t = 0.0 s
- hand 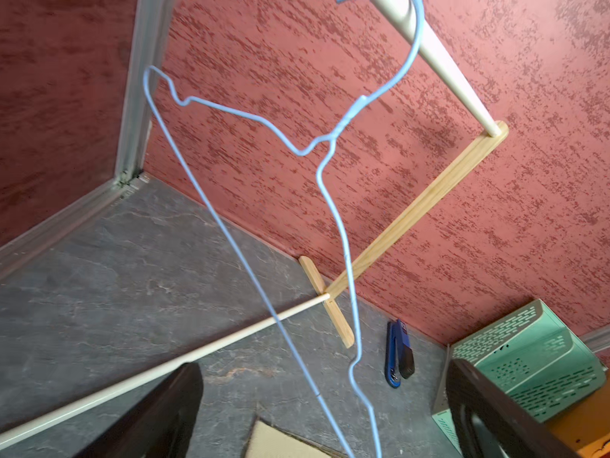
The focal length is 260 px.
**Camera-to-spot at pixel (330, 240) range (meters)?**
0.628

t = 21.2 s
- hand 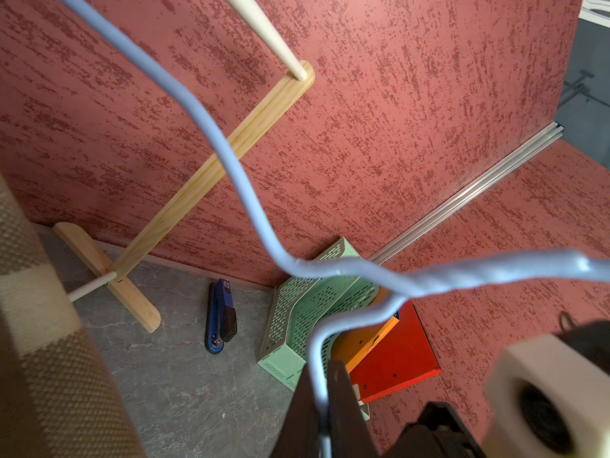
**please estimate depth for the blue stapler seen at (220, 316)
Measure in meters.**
0.561

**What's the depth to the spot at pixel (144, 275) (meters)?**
0.526

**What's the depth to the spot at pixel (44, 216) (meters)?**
0.458

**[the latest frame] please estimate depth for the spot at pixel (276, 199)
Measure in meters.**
0.581

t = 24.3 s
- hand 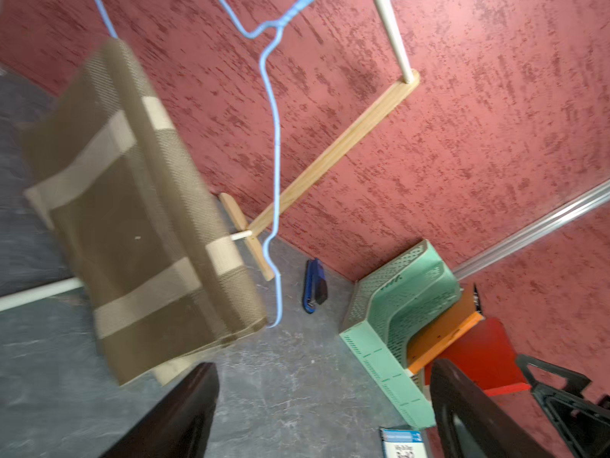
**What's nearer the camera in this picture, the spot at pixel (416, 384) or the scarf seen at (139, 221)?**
scarf seen at (139, 221)

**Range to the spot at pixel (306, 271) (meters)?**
0.722

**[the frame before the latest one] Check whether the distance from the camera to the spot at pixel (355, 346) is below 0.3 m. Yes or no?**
No.

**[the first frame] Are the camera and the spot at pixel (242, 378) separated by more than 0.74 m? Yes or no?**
No.

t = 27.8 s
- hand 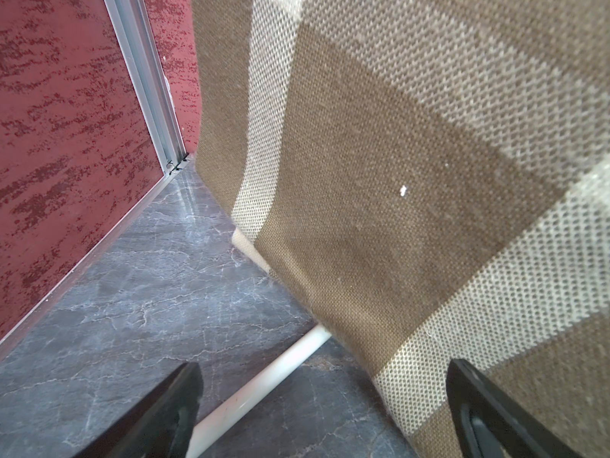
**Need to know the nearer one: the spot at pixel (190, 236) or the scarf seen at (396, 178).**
scarf seen at (396, 178)

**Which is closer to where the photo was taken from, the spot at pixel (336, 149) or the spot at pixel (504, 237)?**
spot at pixel (504, 237)

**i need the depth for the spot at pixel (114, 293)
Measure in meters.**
0.244

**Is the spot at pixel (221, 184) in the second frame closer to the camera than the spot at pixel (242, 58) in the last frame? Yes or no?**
No.

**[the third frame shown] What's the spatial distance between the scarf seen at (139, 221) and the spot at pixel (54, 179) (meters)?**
0.122

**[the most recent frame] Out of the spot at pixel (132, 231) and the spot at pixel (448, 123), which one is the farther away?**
spot at pixel (132, 231)

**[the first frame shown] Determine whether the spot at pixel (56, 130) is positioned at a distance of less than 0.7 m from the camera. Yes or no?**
Yes.

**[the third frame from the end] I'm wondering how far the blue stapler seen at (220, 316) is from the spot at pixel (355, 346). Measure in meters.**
0.322

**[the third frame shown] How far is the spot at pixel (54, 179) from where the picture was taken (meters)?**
0.308

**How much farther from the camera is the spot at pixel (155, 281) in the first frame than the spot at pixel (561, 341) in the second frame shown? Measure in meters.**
0.362

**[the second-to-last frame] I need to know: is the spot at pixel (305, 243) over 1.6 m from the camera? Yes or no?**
No.

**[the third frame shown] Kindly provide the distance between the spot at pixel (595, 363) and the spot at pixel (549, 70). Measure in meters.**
0.639

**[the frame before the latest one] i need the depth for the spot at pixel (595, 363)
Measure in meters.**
0.562

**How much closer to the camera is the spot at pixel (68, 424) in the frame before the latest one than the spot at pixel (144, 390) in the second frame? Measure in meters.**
0.132

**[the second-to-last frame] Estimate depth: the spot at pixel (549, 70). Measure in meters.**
0.468

